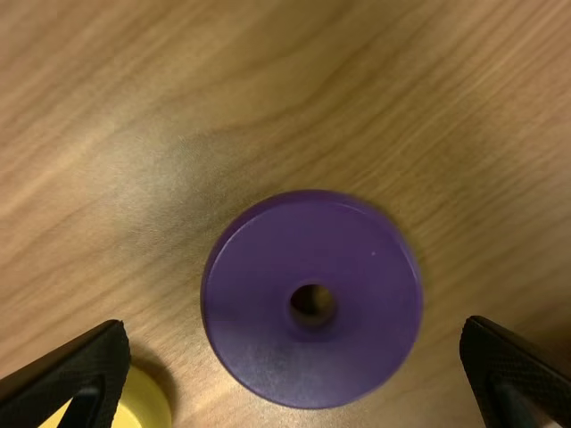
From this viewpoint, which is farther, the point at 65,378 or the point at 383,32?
the point at 383,32

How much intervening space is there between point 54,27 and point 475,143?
0.528 feet

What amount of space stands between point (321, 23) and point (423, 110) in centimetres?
4.9

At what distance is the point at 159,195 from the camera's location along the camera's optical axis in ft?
0.432

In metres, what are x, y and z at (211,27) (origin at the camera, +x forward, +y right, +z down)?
(0.126, -0.028, -0.067)

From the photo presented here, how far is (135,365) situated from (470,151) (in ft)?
0.506

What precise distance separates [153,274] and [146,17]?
0.095 m

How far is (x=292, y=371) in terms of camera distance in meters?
0.117

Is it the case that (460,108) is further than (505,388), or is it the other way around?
(460,108)

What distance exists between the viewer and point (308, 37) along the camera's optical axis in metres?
0.126

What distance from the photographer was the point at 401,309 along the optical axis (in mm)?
116

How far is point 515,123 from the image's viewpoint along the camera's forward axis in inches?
5.08

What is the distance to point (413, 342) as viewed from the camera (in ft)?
0.385

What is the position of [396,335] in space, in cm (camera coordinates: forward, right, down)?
(11.6, 3.6, 4.1)

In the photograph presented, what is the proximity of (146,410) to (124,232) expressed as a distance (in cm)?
6.5

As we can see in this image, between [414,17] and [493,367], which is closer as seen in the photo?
[493,367]

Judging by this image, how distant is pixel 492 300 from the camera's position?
135 millimetres

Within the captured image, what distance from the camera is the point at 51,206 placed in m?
0.132

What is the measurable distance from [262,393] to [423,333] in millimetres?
66

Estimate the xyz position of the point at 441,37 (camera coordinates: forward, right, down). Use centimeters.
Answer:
(12.6, 5.6, -6.4)

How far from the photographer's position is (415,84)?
0.128 meters
